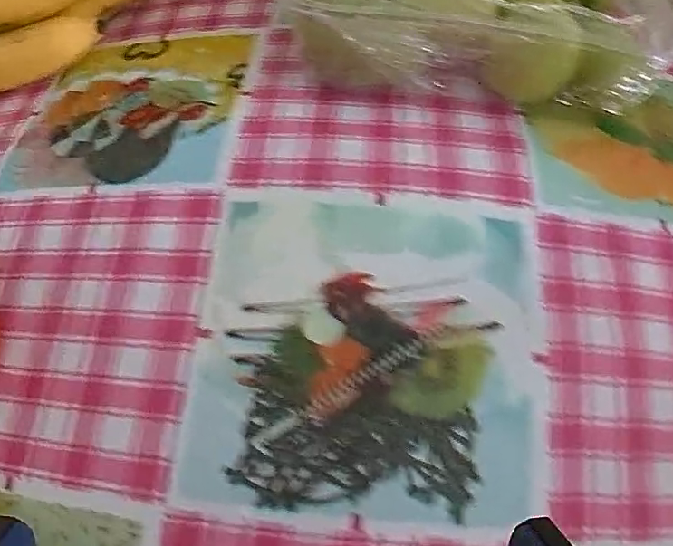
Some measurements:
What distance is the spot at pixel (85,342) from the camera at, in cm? 18.9 centimetres
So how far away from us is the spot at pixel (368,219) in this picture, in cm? 21.0 centimetres
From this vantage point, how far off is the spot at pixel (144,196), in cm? 22.1 centimetres
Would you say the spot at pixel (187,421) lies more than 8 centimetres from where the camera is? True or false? true
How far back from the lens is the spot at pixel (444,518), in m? 0.156 metres
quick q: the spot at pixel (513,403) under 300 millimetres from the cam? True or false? true
